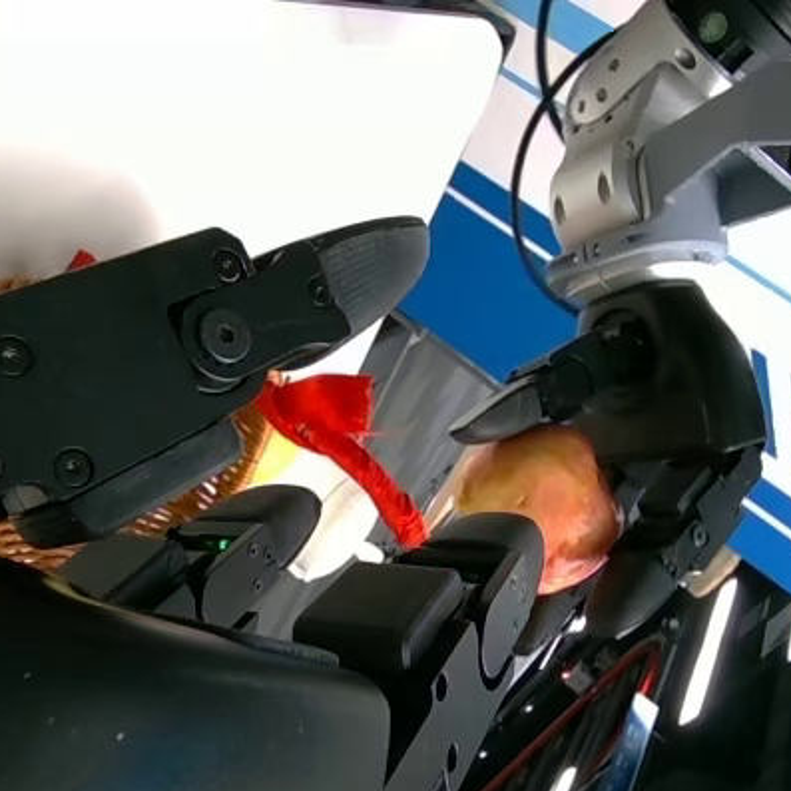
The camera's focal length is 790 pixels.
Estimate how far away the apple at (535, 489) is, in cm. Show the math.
Physical size ≈ 6.6 cm
Endpoints: (492, 445), (604, 558)
Size in the image = sqrt((604 - 492)^2 + (558 - 445)^2) = 159 px
Distance from the camera = focal length * physical size / size in the image = 790 * 6.6 / 159 = 32.8 cm
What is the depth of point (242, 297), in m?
0.09
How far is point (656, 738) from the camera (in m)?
4.07
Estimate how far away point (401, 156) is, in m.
0.53
